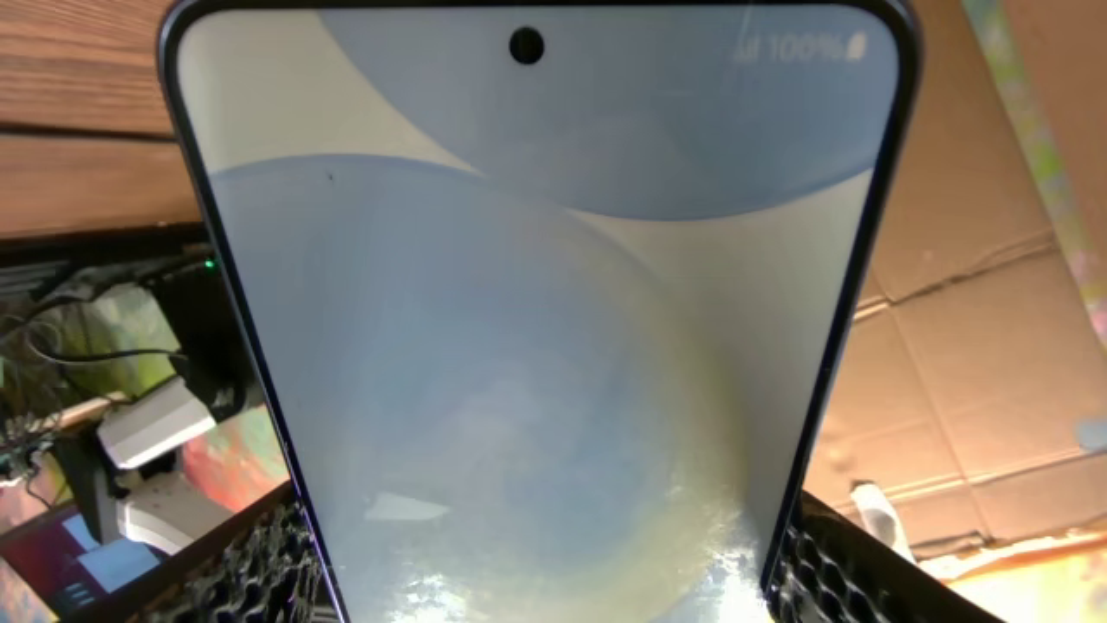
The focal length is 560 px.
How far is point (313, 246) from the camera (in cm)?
6.5
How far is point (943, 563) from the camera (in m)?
0.904
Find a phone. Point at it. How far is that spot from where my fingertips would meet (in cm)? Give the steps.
Where the fingertips would meet: at (549, 511), depth ≈ 9.5 cm
Phone: at (543, 192), depth ≈ 6.2 cm
Ahead = object depth - fingertip depth = 6.2 - 9.5 = -3.3 cm
Right of the fingertips ≈ 0.0 cm
Down from the fingertips ≈ -4.7 cm
Total distance = √(ahead² + right² + down²) = √((-3.3)² + 0.0² + (-4.7)²) = 5.7 cm
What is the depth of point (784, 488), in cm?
8.1
